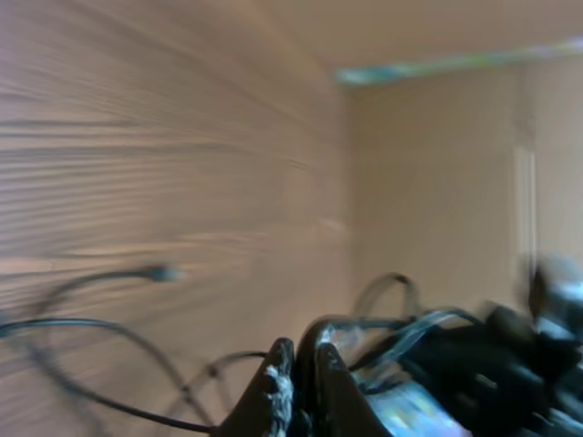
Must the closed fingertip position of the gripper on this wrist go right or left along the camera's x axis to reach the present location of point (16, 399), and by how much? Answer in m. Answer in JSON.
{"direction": "left", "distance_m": 0.201}

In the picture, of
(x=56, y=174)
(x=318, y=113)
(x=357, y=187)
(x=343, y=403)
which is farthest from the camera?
(x=357, y=187)

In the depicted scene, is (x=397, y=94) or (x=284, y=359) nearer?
(x=284, y=359)

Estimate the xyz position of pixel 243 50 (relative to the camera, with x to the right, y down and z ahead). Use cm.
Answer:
(-7.1, -25.0, 59.0)

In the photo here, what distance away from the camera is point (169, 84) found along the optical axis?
443 mm

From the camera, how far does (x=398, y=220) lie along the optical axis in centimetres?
103.6

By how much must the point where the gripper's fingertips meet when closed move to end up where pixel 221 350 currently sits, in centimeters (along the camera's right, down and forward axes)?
(-9.4, 13.8, 42.4)

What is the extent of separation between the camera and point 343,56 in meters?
0.91

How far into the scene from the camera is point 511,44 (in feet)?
2.83

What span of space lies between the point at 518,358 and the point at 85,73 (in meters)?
0.40

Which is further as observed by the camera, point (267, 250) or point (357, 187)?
point (357, 187)

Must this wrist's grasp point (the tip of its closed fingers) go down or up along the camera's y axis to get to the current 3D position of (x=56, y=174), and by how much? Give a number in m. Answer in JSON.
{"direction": "up", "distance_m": 0.069}

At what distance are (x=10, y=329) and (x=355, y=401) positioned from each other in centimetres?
31.1

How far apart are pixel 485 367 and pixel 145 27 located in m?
0.44

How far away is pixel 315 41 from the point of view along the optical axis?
32.52 inches

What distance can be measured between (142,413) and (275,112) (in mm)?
487

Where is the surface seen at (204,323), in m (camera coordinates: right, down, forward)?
(-0.106, 0.129, 0.489)

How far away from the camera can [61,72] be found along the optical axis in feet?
1.08

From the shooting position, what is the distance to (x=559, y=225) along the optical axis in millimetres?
883

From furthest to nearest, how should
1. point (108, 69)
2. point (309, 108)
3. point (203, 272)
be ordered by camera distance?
point (309, 108)
point (203, 272)
point (108, 69)

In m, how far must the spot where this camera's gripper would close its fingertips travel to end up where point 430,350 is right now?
0.20

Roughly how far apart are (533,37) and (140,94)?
0.85m

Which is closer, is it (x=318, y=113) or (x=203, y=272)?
(x=203, y=272)

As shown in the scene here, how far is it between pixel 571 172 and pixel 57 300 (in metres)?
1.01

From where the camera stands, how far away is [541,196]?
0.90 metres

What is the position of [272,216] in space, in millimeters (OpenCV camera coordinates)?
(-31, -3, 660)

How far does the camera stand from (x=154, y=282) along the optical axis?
41.5cm
